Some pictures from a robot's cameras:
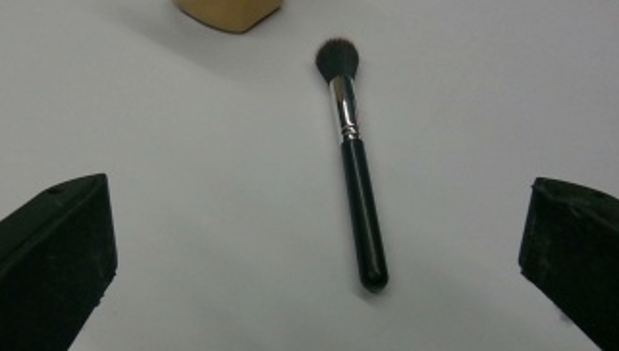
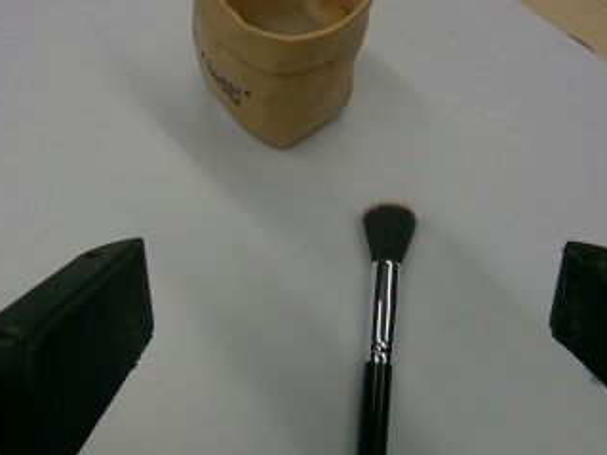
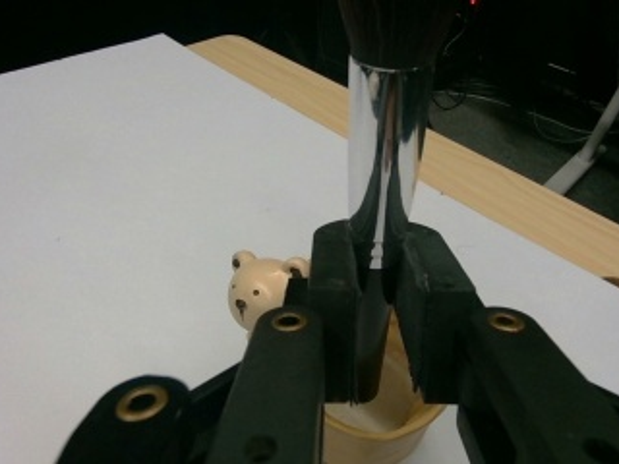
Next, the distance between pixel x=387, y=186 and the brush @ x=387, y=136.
about 1.1 centimetres

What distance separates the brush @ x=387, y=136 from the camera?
about 7.5 centimetres

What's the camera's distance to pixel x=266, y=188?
about 32.6 centimetres

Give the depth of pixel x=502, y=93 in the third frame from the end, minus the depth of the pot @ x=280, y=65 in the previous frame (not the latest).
9.2 centimetres

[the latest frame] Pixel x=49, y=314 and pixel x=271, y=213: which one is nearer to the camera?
pixel x=49, y=314

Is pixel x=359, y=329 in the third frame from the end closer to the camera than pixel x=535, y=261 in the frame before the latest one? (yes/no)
yes

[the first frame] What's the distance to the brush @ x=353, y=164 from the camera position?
about 20.4 centimetres

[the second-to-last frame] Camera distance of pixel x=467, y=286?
about 20.2 centimetres

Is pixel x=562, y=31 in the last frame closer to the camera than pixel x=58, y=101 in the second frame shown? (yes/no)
no

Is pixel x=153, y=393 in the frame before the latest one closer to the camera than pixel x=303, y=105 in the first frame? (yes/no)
yes

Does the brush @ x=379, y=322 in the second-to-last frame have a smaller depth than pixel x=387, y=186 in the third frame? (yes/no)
no

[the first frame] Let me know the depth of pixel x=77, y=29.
about 26.8 centimetres

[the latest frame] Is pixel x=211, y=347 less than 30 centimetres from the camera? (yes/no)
yes

